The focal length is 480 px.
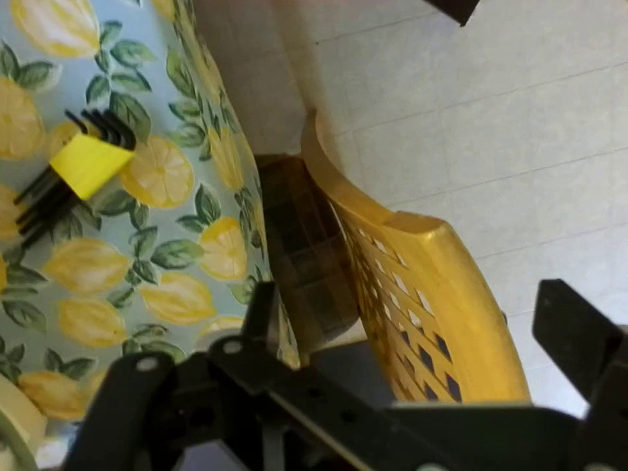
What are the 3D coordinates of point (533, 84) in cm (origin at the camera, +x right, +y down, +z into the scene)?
(59.9, -41.2, 130.9)

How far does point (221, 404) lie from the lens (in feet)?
0.374

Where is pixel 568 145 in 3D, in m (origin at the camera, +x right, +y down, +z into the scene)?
(0.740, -0.261, 1.390)

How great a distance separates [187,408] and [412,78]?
1293 millimetres

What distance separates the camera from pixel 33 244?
21.05 inches

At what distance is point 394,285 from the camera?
1.983 ft

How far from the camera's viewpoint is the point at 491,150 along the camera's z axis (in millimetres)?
1382

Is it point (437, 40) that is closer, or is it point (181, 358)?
point (181, 358)

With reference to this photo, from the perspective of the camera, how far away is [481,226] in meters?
1.482

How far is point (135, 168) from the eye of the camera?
510mm

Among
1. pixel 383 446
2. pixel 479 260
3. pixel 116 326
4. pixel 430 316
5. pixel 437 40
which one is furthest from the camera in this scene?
pixel 479 260

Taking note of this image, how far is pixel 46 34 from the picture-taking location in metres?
0.459

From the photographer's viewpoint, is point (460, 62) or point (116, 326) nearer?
point (116, 326)

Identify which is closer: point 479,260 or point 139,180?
point 139,180

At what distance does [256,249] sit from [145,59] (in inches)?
10.30

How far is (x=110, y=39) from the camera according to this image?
0.464 m

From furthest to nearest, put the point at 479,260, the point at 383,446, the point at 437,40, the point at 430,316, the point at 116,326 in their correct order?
the point at 479,260 > the point at 437,40 > the point at 116,326 > the point at 430,316 > the point at 383,446

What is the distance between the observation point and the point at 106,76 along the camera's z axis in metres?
0.475

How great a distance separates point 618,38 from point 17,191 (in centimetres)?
143.8

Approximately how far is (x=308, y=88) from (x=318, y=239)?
53.5 centimetres

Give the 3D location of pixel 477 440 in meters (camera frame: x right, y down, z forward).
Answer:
(0.030, 0.037, 0.086)

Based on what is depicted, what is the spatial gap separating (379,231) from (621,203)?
1358 millimetres

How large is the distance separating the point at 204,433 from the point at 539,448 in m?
0.073
